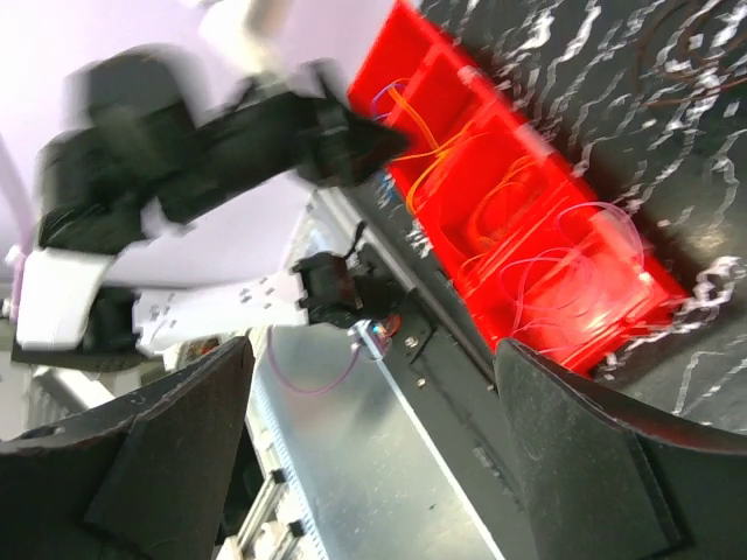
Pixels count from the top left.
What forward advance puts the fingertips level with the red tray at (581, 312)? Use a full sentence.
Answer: The remaining forward travel before the fingers are even with the red tray at (581, 312) is 18cm.
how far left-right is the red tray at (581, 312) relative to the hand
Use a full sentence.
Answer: To line the gripper up with the red tray at (581, 312), it needs to move 20cm right.
